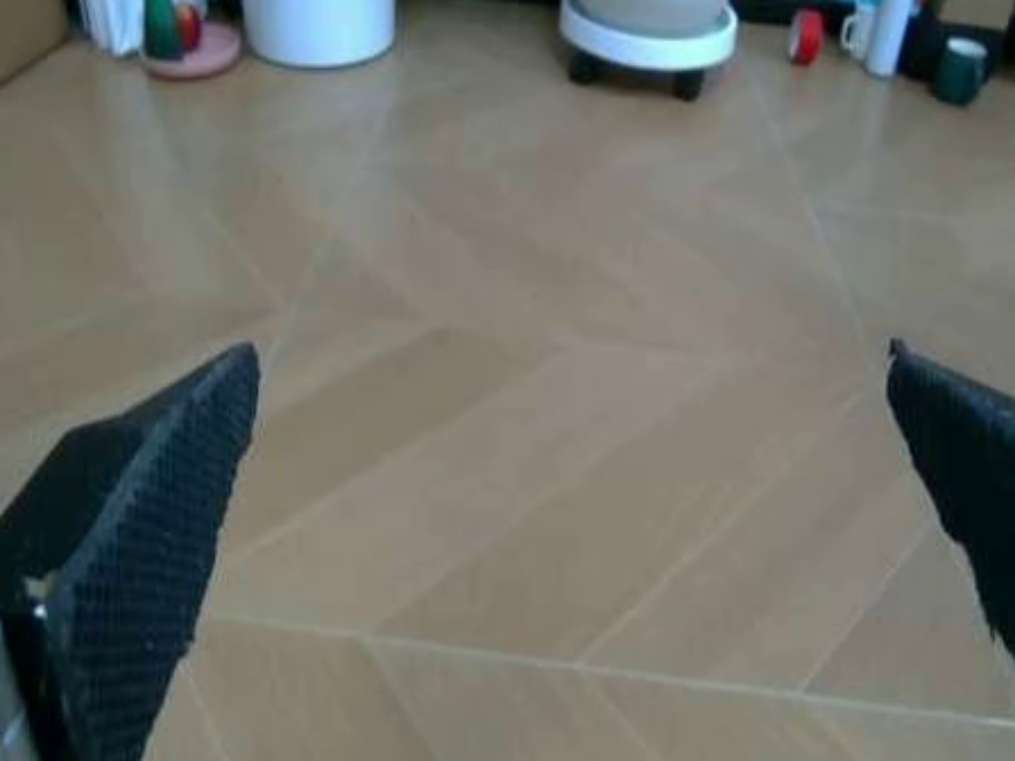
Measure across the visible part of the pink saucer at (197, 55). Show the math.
True size ≈ 21.2 cm
Edges: (156, 76), (239, 34)
Apparent size = √((239 − 156)² + (76 − 34)²) = 93 px
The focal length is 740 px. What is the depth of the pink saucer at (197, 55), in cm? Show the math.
Depth = focal length × true size / apparent size = 740 × 21.2 / 93 = 168.7 cm
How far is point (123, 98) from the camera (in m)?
1.49
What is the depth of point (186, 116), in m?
1.45
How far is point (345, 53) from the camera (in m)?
1.65
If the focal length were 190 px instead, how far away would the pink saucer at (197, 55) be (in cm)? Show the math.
Depth = focal length × true size / apparent size = 190 × 21.2 / 93 = 43.3 cm
